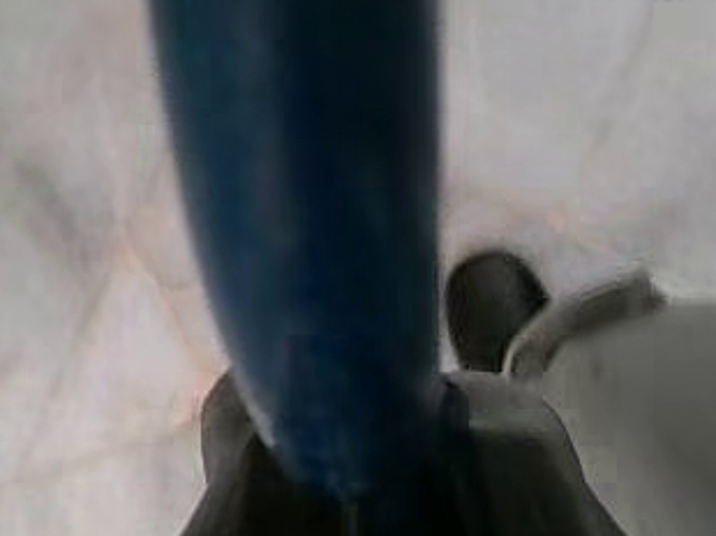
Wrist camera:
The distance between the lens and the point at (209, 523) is 6.7 cm.
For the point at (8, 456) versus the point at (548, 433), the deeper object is the point at (8, 456).
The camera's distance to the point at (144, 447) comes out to 65.3 cm.
